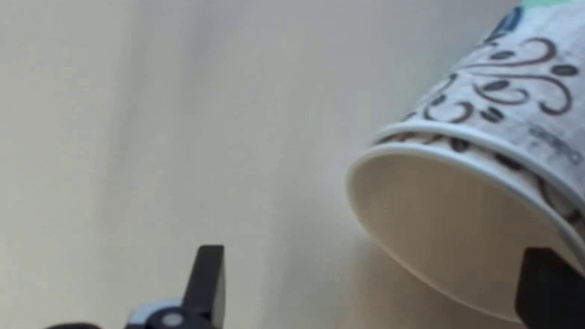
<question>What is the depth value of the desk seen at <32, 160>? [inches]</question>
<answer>8.1in.</answer>
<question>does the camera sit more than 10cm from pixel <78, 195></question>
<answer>Yes.</answer>
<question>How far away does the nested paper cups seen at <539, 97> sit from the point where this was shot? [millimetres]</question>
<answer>161mm.</answer>
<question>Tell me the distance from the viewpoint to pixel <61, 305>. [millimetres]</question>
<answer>198mm.</answer>
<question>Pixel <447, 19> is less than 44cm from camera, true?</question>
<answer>Yes.</answer>
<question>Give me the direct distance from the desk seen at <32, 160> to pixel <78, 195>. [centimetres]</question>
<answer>2.2cm.</answer>
